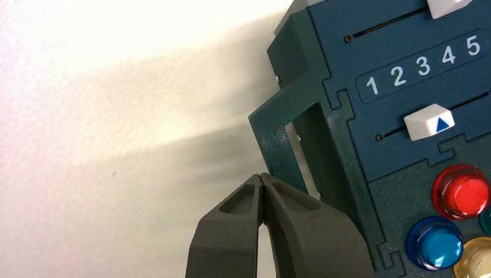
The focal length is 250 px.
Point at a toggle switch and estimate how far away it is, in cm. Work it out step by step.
Pixel: (428, 121)
Edge pixels: (424, 108), (434, 134)
Size in the image = √((434 - 424)² + (134 - 108)²) = 28 px
Real size ≈ 1.5 cm
Depth = focal length × real size / size in the image = 250 × 1.5 / 28 = 13.4 cm
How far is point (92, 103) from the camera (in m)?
0.224
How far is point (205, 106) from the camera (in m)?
0.229
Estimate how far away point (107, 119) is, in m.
0.227
